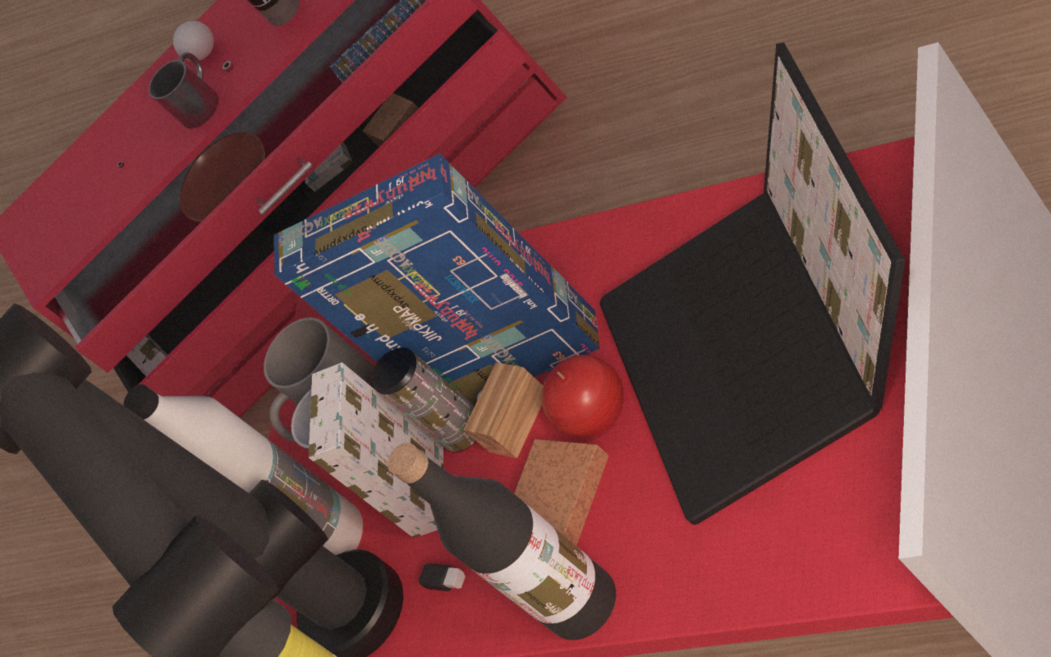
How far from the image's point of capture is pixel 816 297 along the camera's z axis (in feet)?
6.632

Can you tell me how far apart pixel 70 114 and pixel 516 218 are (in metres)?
1.352

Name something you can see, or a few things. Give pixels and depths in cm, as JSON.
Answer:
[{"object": "can", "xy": [424, 397], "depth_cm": 210.8}, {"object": "plug", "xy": [441, 577], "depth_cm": 208.7}]

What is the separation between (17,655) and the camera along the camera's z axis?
3.769 meters

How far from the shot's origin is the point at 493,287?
2062 millimetres

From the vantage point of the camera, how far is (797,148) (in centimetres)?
198.9

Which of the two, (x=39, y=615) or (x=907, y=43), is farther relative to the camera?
(x=39, y=615)

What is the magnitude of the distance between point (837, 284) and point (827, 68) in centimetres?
155.4

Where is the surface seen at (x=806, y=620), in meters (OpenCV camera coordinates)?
(0.246, 0.256, 1.861)

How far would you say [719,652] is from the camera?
298.3 cm

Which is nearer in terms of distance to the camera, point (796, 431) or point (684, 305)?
point (796, 431)

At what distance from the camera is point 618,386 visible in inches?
81.26

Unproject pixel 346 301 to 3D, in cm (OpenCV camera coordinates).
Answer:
(-17.3, -2.6, 206.0)

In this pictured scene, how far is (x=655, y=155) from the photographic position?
3552 mm

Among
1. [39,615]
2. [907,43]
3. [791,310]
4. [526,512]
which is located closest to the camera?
[526,512]

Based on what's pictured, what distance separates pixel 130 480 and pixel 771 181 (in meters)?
0.752

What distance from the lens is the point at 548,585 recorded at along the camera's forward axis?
75.11 inches

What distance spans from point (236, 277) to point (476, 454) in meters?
1.413
